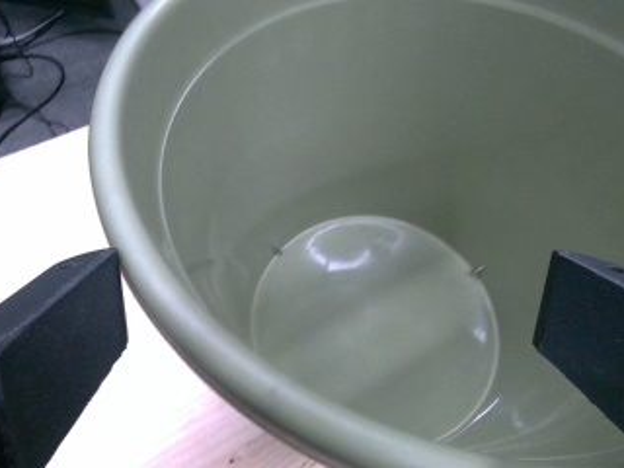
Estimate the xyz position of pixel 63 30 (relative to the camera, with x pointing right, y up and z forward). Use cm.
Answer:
(-97.7, 80.1, 159.5)

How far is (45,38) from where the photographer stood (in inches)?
61.72

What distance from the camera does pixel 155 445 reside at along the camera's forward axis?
0.245 meters

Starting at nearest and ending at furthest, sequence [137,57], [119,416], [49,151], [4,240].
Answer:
[137,57] < [119,416] < [4,240] < [49,151]

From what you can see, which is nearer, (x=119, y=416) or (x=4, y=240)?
(x=119, y=416)

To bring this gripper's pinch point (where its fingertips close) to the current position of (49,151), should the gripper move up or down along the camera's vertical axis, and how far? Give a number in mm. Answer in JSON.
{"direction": "up", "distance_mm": 81}

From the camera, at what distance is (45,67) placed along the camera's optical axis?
4.845 feet

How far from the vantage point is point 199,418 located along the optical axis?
9.98 inches

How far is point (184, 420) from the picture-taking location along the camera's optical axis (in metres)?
0.252

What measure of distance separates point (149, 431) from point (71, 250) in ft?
0.495

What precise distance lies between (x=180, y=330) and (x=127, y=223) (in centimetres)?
2.8

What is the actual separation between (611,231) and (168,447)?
252mm

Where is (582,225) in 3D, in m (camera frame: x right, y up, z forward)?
(0.115, 0.004, 0.185)

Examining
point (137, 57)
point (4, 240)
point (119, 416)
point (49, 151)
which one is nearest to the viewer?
point (137, 57)

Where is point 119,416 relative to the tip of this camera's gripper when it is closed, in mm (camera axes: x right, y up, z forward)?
(-123, -106, 139)

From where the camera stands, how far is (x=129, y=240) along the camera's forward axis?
8.7 centimetres

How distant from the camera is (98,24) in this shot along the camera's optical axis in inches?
63.71

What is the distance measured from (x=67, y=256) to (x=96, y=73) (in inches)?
55.96

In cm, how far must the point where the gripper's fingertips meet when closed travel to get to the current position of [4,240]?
31.6

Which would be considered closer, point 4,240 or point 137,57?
point 137,57

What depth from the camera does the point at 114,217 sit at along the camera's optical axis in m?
0.090

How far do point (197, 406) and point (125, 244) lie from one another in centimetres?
20.2

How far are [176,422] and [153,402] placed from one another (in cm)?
2.0

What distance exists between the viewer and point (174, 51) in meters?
0.140

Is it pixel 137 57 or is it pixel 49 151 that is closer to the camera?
pixel 137 57

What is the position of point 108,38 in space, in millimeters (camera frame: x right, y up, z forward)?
(-783, 753, 1570)
